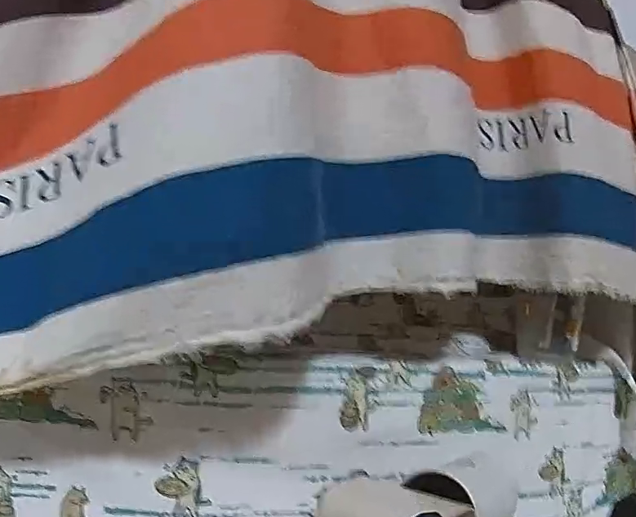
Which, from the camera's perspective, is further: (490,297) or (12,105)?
(490,297)

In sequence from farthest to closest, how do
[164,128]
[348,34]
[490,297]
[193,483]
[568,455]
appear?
[490,297] → [568,455] → [348,34] → [193,483] → [164,128]

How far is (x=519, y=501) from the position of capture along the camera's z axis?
453 mm

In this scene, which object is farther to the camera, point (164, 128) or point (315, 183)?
point (315, 183)

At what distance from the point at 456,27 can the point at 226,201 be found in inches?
12.18

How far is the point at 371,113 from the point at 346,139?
3.4 cm

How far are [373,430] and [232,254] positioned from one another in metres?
0.222

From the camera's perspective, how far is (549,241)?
19.18 inches

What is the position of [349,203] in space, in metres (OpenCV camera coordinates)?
(0.027, -0.045, 0.409)

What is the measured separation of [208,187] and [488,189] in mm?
338

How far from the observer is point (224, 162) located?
12.17 inches

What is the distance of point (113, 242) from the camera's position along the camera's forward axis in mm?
291

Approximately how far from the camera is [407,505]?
0.313 m

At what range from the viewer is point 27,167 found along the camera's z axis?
33.9 cm

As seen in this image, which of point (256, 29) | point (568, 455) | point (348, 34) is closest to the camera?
point (256, 29)

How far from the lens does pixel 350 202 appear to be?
410 mm

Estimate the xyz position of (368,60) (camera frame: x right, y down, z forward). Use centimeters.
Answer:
(5.2, -17.4, 41.9)

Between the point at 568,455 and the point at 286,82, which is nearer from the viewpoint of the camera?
the point at 286,82

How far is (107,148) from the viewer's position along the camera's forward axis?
0.323 metres

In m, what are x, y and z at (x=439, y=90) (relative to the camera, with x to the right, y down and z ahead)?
(0.110, -0.147, 0.412)

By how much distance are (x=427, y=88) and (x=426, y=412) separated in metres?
0.286

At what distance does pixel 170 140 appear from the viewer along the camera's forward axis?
1.007 feet

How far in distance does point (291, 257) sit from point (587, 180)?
351 mm
